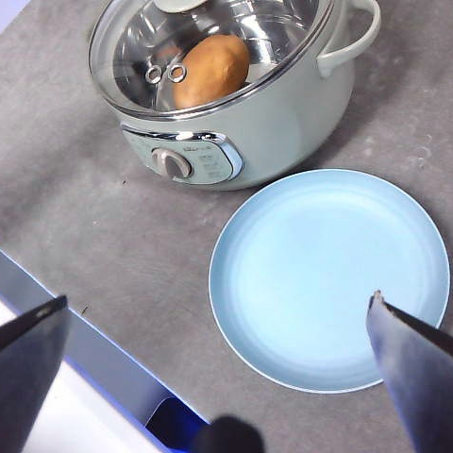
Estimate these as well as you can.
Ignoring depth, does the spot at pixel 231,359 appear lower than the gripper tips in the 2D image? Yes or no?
Yes.
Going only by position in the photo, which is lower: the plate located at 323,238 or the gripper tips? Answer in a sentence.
In the photo, the gripper tips appear lower than the plate located at 323,238.
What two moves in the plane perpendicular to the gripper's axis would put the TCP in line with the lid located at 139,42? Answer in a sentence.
The sideways and vertical offset from the gripper's axis to the lid located at 139,42 is 87 mm left and 89 mm up.
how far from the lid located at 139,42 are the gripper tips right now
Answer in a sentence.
The Euclidean distance from the gripper fingertips to the lid located at 139,42 is 403 mm.
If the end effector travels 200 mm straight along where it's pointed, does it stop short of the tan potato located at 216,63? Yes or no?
Yes
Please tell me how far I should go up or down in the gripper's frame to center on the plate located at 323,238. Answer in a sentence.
The TCP, moving up or down in the gripper frame to center on the plate located at 323,238, needs to go 82 mm down.
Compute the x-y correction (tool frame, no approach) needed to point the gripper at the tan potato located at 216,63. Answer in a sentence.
Depth aside, aligning with the tan potato located at 216,63 needs a move of 3 mm left and 69 mm up.
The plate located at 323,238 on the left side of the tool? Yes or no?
No
